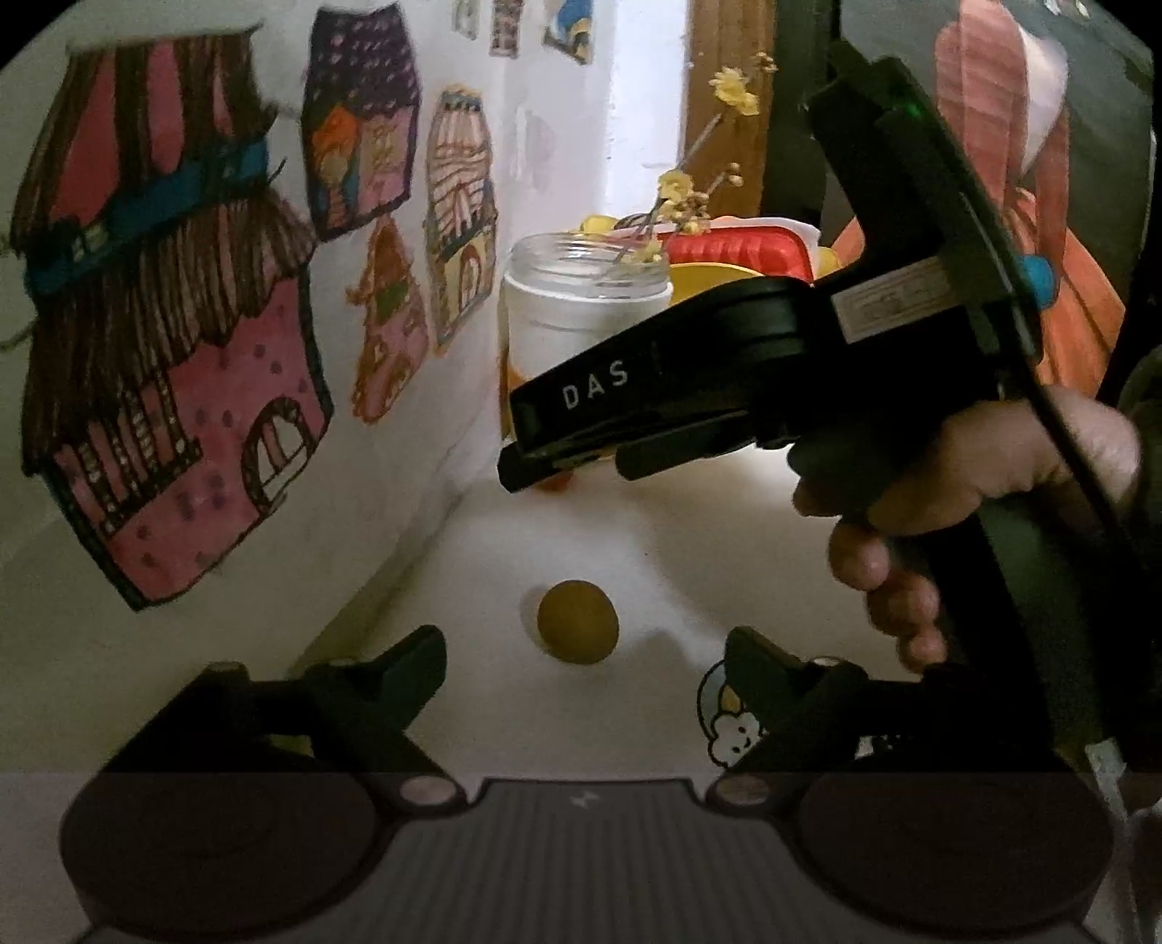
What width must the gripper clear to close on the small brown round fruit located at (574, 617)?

Somewhere near 2.7 centimeters.

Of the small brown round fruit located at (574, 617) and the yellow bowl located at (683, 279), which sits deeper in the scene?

The yellow bowl is the more distant one.

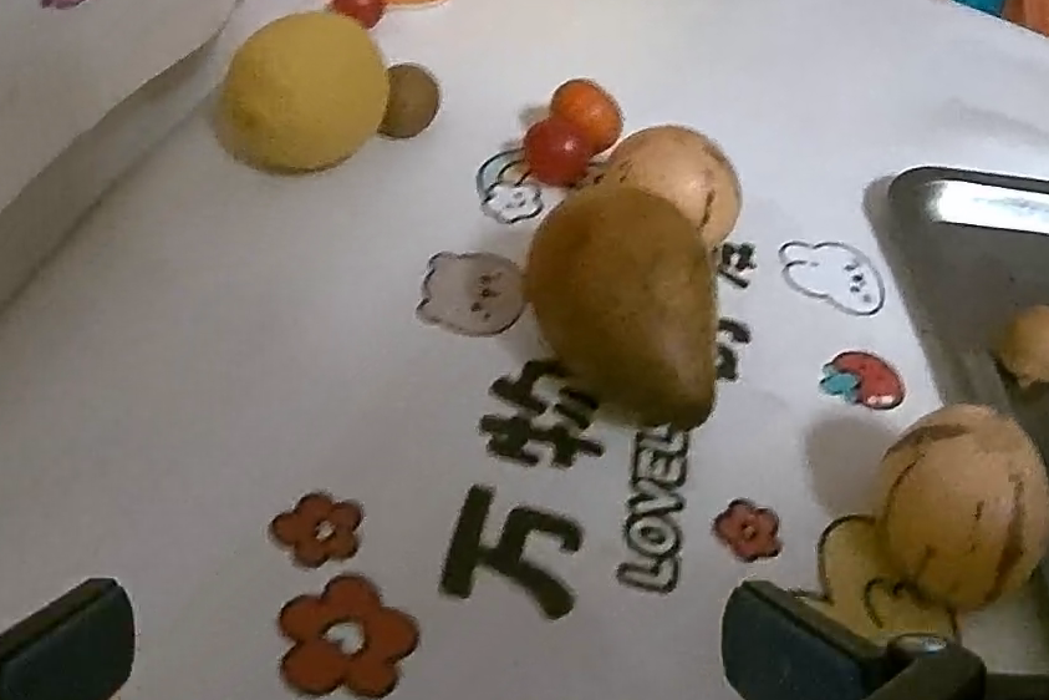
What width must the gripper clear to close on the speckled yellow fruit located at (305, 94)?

Somewhere near 5.9 centimeters.

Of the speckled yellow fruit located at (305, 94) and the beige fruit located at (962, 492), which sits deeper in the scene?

The speckled yellow fruit is the more distant one.

